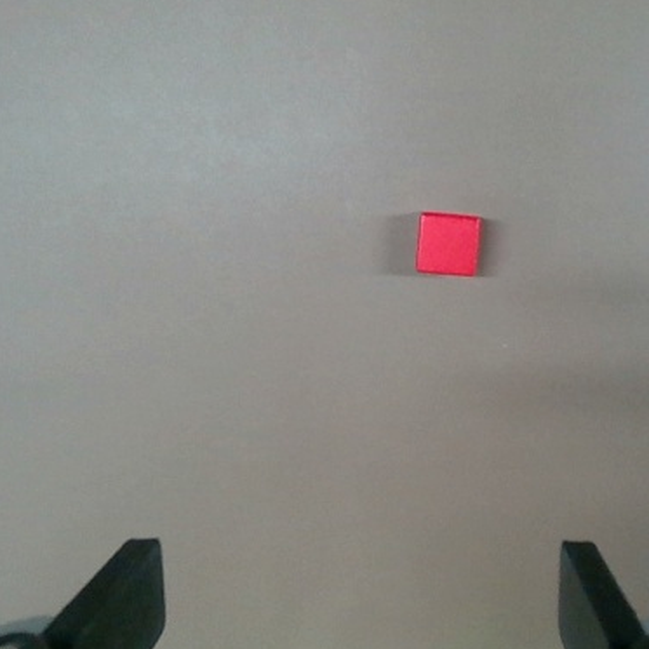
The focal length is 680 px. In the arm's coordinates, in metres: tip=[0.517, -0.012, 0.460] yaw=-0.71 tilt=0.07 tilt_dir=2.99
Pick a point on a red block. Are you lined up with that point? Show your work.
Red block: pixel (448, 244)
Going straight down, the gripper lands at: (423, 333)
Offset right in the picture ≈ 0.024 m
Offset up in the picture ≈ 0.083 m
Picture right, in the arm's axes = (cos(yaw), sin(yaw)) = (cos(-0.71), sin(-0.71)) = (0.758, -0.652)
Picture up, in the arm's axes = (-sin(yaw), cos(yaw)) = (0.652, 0.758)
Move = offset right · picture right + offset up · picture up = 0.024 · (0.758, -0.652) + 0.083 · (0.652, 0.758) = (0.072, 0.047) m
New position = tip + move = (0.517, -0.012) + (0.072, 0.047) = (0.589, 0.035) m
Distance to move = √(0.072² + 0.047²) = 0.086 m
Lined up (within 0.02 m)? 0.086 ≥ 0.02, so no
